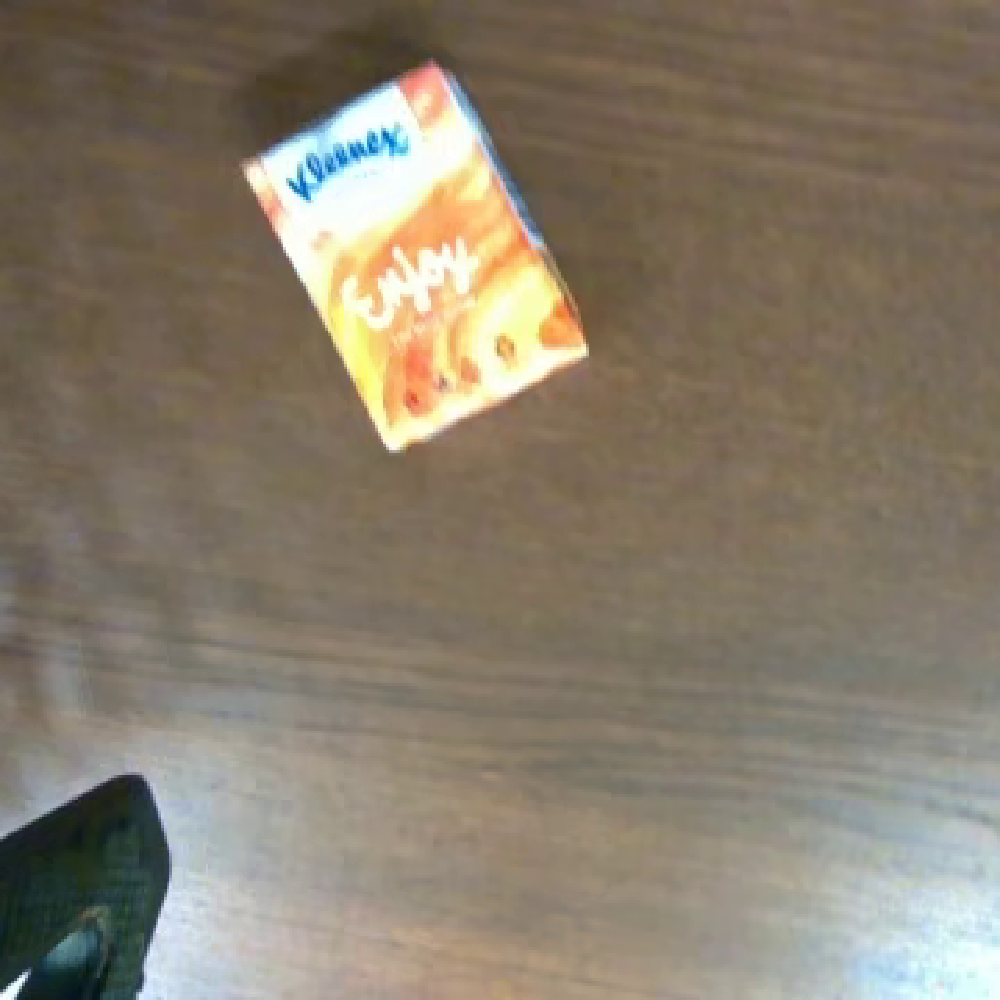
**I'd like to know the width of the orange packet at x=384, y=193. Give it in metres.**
0.053 m

